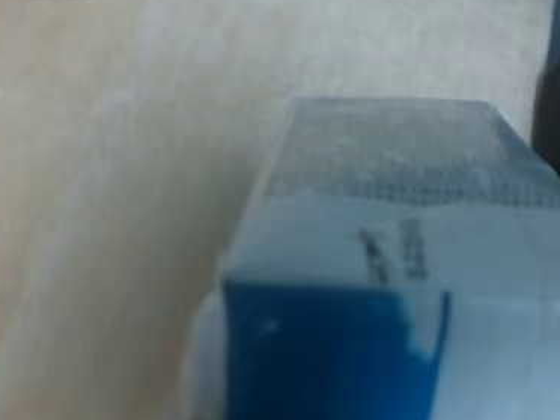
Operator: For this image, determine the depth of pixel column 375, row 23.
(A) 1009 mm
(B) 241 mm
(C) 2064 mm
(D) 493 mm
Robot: (D) 493 mm
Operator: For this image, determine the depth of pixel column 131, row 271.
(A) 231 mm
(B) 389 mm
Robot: (B) 389 mm
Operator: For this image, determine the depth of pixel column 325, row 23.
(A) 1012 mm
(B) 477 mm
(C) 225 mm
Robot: (B) 477 mm
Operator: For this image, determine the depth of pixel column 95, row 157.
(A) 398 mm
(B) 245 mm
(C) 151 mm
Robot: (A) 398 mm
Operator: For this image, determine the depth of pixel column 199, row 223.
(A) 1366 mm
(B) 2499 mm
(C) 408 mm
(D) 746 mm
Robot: (C) 408 mm
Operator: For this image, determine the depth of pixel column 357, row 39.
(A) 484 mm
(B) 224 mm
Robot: (A) 484 mm
